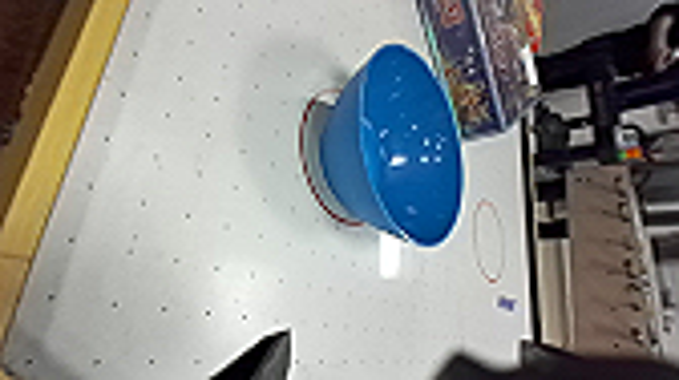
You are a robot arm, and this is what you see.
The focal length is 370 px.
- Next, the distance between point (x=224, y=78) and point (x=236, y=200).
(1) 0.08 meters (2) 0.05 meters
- (1)
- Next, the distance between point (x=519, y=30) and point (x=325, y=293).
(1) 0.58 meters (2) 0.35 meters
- (1)
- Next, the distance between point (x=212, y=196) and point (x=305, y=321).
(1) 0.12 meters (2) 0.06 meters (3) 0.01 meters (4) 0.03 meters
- (1)
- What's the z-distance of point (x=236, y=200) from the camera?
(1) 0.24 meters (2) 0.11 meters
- (1)
